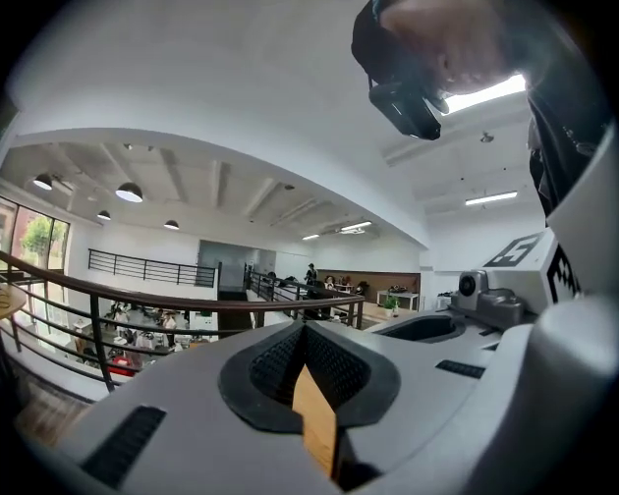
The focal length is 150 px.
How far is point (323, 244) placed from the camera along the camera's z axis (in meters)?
6.86

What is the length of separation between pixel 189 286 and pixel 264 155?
5.86 m

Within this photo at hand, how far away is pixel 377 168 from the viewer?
2.21 metres

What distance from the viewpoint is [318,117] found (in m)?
1.54

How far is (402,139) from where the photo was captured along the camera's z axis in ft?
6.44

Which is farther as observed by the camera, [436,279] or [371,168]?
[436,279]

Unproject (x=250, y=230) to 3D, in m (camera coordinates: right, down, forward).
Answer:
(-2.522, -0.738, 6.019)

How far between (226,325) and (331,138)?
5146mm

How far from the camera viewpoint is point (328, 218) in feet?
17.79

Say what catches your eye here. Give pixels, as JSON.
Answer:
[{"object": "wooden tabletop", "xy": [314, 429]}]

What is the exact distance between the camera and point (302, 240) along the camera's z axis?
23.257ft

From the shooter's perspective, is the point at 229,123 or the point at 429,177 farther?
the point at 429,177

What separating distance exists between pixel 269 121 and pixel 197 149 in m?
0.71

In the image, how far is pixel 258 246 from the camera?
20.266ft

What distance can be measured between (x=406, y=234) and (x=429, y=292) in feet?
7.83

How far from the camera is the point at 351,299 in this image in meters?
1.60

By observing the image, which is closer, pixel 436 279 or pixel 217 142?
pixel 217 142

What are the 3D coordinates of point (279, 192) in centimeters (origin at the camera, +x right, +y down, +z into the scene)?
(-86.1, -161.5, 410.9)
